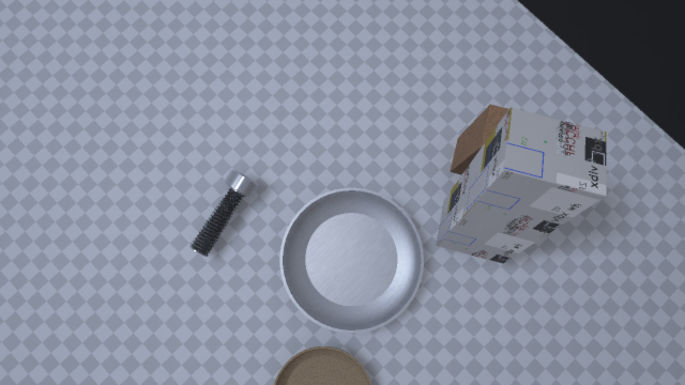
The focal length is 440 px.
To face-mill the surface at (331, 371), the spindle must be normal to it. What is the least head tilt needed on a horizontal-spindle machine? about 90°
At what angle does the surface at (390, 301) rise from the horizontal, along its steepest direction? about 22°
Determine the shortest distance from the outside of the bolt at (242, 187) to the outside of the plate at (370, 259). about 4.4 centimeters
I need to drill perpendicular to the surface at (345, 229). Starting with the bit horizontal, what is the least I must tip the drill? about 90°
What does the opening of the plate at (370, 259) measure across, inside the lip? about 12.9 centimeters
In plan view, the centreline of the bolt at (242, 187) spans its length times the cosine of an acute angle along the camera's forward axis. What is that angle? about 29°
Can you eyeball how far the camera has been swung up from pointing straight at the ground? about 9°
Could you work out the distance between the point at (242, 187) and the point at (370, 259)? about 13.9 centimeters
